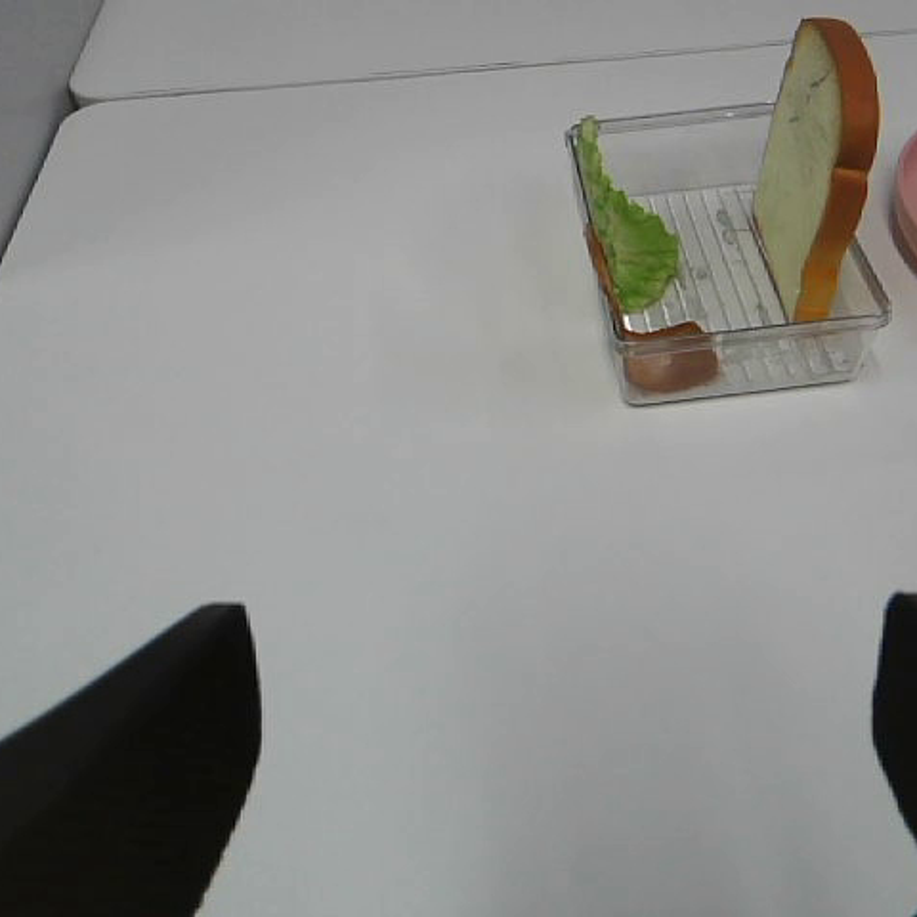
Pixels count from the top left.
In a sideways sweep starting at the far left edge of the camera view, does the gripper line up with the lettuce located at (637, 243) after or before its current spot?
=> after
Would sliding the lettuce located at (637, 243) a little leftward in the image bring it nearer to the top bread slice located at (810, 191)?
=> no
